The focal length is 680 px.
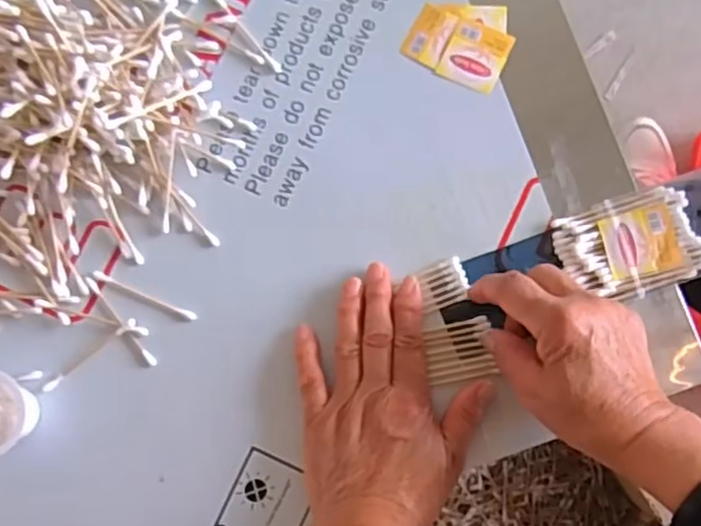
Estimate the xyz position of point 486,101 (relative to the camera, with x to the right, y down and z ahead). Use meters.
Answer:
(0.092, -0.105, 0.453)

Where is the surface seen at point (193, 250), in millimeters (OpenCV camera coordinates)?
(-99, -6, 466)

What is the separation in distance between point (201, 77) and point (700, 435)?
0.378m

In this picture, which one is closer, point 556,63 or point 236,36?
point 556,63

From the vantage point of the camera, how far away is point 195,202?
1.536 ft

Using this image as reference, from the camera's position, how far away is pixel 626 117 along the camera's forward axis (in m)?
0.896

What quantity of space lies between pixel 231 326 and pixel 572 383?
0.732 ft

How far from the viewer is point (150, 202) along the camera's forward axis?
1.555 ft

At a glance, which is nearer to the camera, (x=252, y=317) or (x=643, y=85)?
(x=252, y=317)

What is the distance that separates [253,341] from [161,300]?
6.5 centimetres

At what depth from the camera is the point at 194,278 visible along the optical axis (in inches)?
18.17

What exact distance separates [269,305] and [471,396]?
0.478 ft

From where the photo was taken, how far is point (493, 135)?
448 millimetres

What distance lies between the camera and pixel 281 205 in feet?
1.526

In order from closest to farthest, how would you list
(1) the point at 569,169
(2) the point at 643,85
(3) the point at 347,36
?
(1) the point at 569,169
(3) the point at 347,36
(2) the point at 643,85

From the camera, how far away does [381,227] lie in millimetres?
455

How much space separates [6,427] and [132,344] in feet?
0.290

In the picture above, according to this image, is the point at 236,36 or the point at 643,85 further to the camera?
the point at 643,85

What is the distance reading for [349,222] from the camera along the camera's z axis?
1.500 ft

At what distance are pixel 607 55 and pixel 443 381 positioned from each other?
67.0cm

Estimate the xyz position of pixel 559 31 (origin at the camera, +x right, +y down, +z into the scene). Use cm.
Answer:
(14.0, -15.1, 45.5)

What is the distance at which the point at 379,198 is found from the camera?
45.7 centimetres

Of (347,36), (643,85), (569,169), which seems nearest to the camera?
(569,169)
